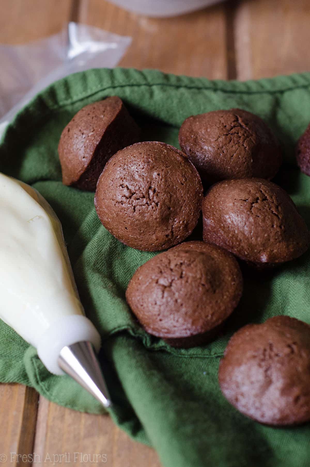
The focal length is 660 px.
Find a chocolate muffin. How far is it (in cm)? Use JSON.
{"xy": [186, 293], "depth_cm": 25.4}
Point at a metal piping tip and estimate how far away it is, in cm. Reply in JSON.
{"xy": [85, 370], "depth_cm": 24.7}
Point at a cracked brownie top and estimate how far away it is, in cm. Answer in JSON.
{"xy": [230, 145], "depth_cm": 30.1}
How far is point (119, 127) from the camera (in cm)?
31.5
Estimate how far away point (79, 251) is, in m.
0.300
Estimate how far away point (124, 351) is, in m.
0.257
